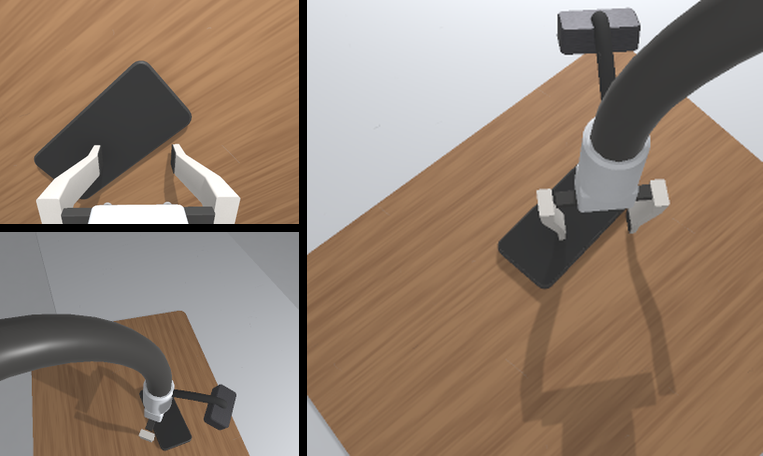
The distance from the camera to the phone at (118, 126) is 170 mm.
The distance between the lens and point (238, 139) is 188 mm.
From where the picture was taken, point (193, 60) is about 161 mm away.
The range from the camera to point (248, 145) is 191 mm.
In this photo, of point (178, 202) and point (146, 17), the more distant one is point (178, 202).
